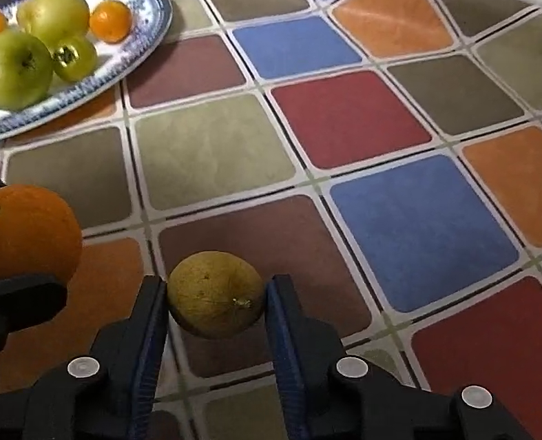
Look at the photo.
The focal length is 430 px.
**Tell me the distance from the viewpoint to the surface at column 422, row 337. [inches] Spell it out.**
Six inches

**Does the gap between the lens and the surface at column 249, row 350 exceed 2.8 inches? Return a boolean.**
True

**Where along the depth axis is the surface at column 101, row 61, counting from the camera? [inches] Spell it out.**
Ten inches

**Depth-wise, which is further back, the surface at column 534, row 45 or the surface at column 335, row 182?**
The surface at column 534, row 45

**Work out whether the surface at column 173, row 207 or the surface at column 40, row 24 is the more distant one.**
The surface at column 40, row 24

